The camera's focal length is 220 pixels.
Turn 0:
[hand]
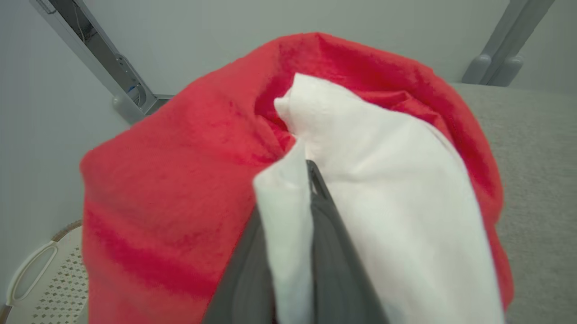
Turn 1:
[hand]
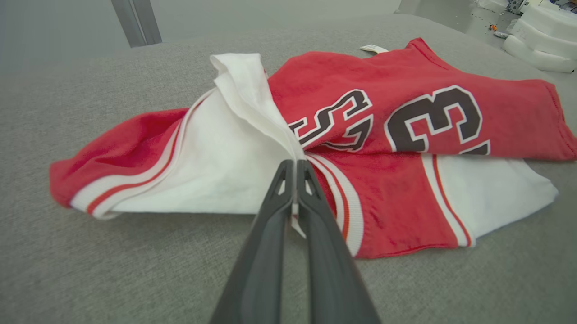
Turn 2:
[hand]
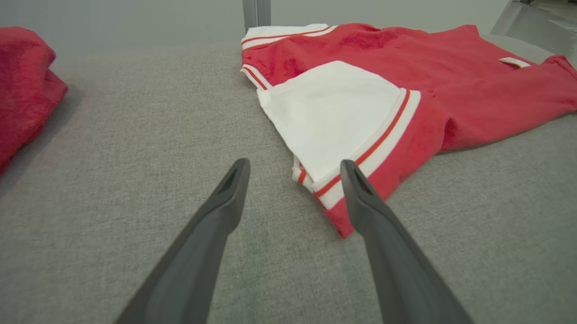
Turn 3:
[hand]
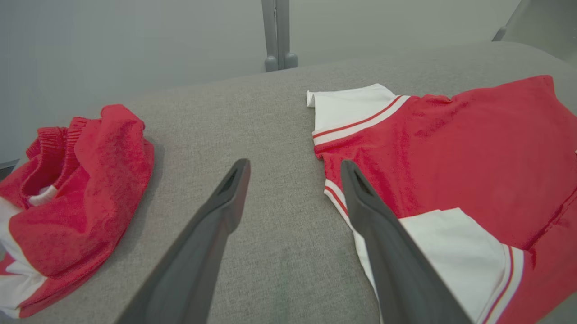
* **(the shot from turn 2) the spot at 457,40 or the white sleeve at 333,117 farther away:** The spot at 457,40.
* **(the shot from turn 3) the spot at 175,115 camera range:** 12.6 inches.
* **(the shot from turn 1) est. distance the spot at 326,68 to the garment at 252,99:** 3.3 inches.
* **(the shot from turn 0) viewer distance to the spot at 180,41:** 23.7 inches.
